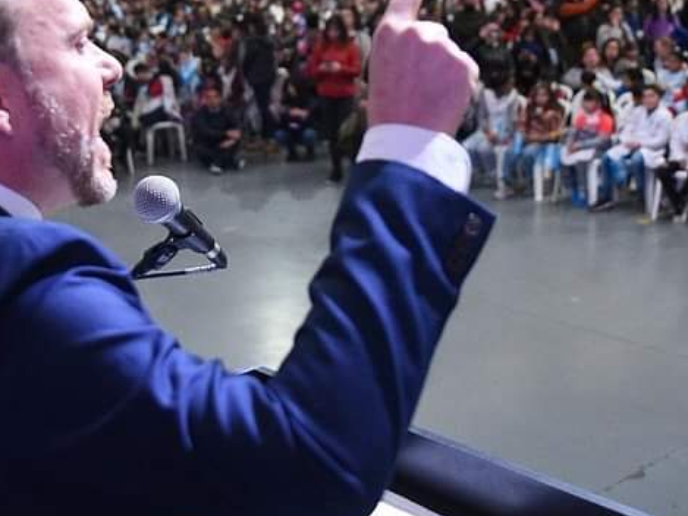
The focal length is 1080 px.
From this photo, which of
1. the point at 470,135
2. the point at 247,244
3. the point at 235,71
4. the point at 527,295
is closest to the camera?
the point at 527,295

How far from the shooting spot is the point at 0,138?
81 cm

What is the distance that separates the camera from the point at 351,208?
753mm

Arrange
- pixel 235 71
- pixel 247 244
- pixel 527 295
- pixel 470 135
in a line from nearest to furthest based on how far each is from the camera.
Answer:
1. pixel 527 295
2. pixel 247 244
3. pixel 470 135
4. pixel 235 71

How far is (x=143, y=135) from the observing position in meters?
10.1

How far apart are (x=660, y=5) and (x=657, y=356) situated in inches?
278

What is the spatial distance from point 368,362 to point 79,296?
0.19m

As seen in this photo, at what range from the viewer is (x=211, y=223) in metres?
7.39

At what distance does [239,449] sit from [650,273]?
213 inches

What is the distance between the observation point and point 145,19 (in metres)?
15.1

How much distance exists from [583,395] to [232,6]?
13172mm

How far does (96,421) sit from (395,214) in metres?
0.23

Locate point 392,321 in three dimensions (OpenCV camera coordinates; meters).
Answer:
(0.03, 0.04, 0.72)

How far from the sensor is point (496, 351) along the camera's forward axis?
4662mm

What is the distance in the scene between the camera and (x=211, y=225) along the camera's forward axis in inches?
288

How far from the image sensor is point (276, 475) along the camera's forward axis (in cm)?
70

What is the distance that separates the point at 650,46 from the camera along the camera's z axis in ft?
33.7

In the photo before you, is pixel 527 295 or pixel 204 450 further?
pixel 527 295

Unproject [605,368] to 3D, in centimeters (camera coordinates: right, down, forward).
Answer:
(108, 46, 440)

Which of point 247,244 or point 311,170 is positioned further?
point 311,170

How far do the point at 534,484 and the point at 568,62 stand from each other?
30.3 feet

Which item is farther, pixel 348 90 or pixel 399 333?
pixel 348 90

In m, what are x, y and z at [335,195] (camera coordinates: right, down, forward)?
(-0.06, -0.48, 8.20)
